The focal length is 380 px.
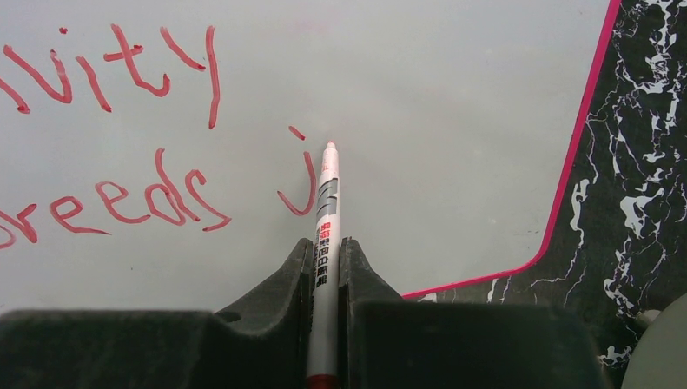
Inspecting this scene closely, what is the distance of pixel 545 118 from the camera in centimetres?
22.0

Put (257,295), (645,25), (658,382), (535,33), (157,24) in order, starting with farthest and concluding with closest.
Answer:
(645,25)
(658,382)
(535,33)
(157,24)
(257,295)

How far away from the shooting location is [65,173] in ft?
0.618

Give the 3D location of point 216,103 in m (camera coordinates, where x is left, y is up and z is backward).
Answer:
(0.061, 0.044, -0.183)

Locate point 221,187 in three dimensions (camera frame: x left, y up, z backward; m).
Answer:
(0.067, 0.003, -0.209)

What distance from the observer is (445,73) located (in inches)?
7.63

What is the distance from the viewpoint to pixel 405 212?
24.1 centimetres

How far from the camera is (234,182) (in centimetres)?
20.8

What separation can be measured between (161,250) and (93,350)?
0.213m

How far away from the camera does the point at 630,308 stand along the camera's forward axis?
320mm

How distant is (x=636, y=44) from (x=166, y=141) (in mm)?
467

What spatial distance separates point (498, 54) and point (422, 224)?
111 mm

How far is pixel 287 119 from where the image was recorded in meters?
0.193

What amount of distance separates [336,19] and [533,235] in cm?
20.9

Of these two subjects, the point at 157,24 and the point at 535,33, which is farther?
the point at 535,33

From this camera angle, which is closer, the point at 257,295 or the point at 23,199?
the point at 257,295

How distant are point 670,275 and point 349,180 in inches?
12.67

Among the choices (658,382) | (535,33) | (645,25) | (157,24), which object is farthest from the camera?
(645,25)

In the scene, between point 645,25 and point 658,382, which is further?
point 645,25

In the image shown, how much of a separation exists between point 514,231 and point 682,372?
0.454ft

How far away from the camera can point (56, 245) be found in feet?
0.689

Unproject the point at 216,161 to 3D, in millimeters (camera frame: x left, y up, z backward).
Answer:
(67, 17, -199)

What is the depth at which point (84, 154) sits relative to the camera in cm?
18.5
